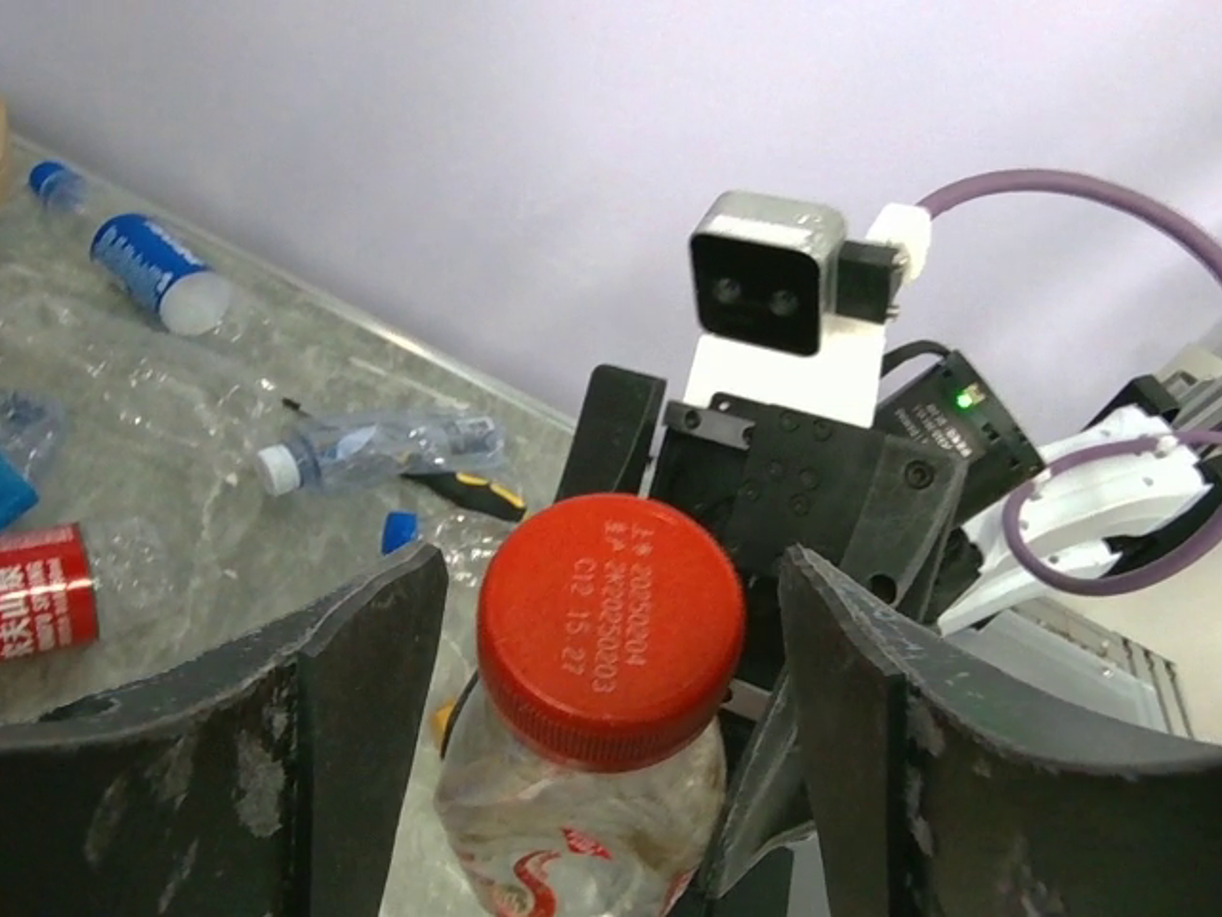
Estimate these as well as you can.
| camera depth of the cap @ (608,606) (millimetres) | 117 |
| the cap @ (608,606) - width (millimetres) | 37 |
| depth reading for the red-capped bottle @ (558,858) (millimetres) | 168 |
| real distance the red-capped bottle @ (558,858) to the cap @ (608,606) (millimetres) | 80 |
